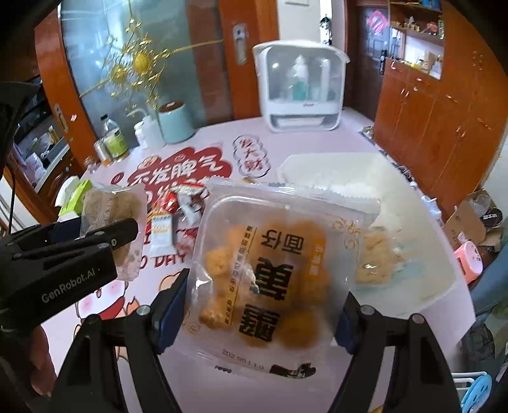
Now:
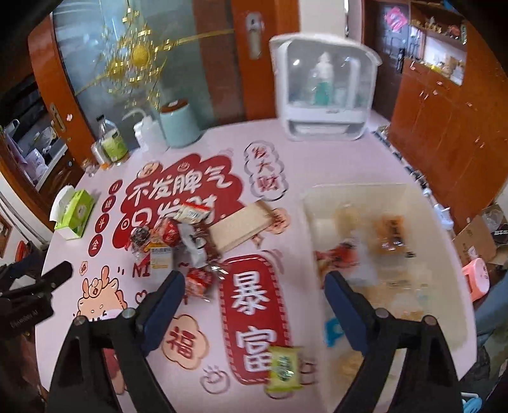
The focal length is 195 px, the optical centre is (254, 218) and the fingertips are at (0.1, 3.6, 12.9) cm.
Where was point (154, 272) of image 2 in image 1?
[155, 237]
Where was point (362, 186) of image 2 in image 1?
[333, 156]
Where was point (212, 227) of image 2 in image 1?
[206, 198]
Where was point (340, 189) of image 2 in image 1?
[313, 159]
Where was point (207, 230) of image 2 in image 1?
[202, 200]
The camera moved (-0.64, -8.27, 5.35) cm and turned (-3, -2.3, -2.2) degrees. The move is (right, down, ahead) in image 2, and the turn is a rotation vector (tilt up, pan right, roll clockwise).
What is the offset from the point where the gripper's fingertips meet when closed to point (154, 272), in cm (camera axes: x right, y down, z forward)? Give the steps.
In image 1: (155, 237)
Lens distortion: too large to triangulate
Estimated depth ≈ 29.0 cm
Right of the camera ≈ -16.9 cm
Down from the camera ≈ 9.2 cm
Offset = (right, down, depth) − fingertips = (-16.9, 9.2, 29.0) − (0.1, 3.6, 12.9) = (-17.0, 5.6, 16.1) cm
Between the fingers? no
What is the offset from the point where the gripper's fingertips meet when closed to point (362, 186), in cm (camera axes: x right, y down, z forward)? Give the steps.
In image 1: (333, 156)
Lens distortion: too large to triangulate
Estimated depth ≈ 27.8 cm
Right of the camera ≈ 17.5 cm
Down from the camera ≈ -5.1 cm
Offset = (right, down, depth) − fingertips = (17.5, -5.1, 27.8) − (0.1, 3.6, 12.9) = (17.4, -8.7, 14.9) cm
Between the fingers? no
